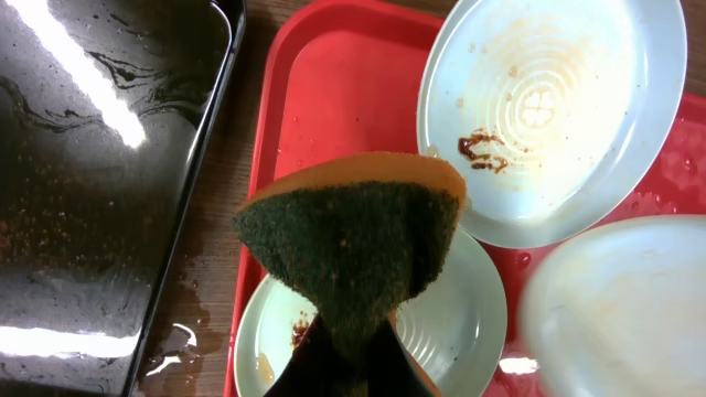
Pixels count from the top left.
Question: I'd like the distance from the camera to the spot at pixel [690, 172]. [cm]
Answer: 30.1 cm, roughly.

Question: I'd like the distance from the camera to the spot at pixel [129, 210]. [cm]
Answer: 20.0 cm, roughly.

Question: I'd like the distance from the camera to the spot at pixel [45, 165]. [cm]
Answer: 18.7 cm, roughly.

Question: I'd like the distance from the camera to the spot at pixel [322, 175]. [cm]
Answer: 8.4 cm, roughly.

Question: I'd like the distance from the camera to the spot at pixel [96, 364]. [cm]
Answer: 21.1 cm, roughly.

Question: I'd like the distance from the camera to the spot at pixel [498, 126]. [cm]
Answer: 24.3 cm, roughly.

